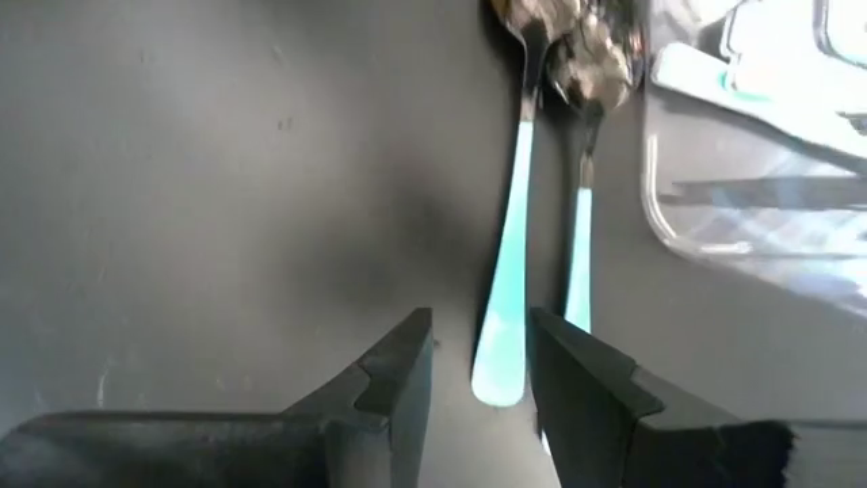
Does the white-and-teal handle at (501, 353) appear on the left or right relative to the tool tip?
right
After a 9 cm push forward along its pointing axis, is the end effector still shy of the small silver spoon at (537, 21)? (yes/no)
no
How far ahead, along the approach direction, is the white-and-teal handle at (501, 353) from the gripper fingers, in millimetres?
approximately 29 mm
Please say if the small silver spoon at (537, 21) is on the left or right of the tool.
right
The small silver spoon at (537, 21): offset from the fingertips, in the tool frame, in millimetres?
right: 20 mm, up: 75 mm, forward: 53 mm
